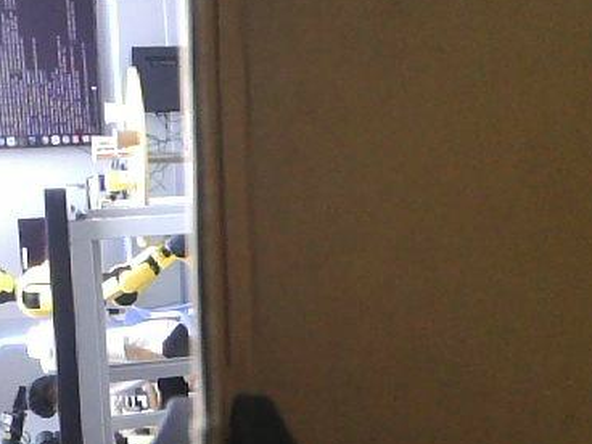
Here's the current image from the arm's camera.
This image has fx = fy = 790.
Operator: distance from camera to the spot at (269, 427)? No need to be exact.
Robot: 4 in
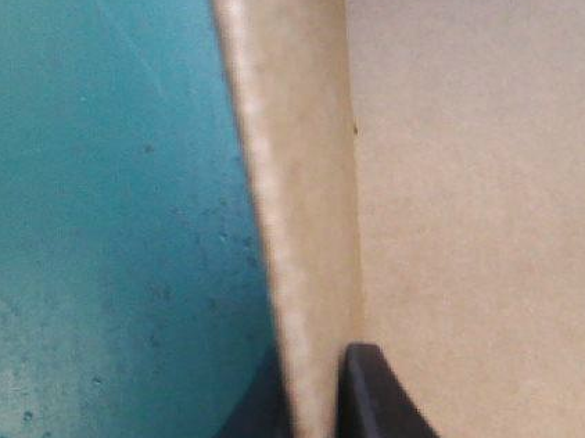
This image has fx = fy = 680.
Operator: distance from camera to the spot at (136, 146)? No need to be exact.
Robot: 11 in
